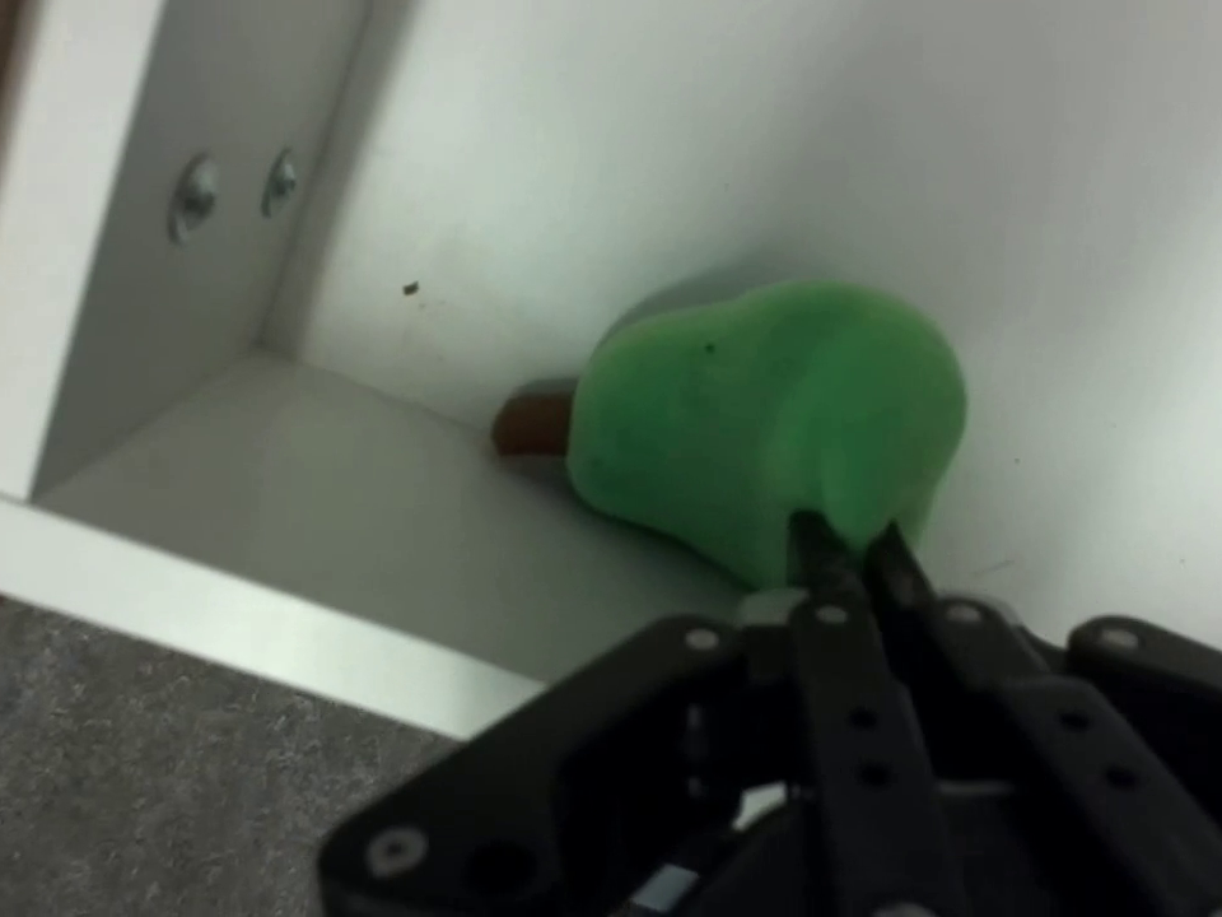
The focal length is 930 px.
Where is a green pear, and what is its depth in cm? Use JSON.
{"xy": [735, 415], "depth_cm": 17.1}
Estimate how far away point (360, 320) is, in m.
0.20
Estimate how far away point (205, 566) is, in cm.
12.4
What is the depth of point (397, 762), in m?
1.08
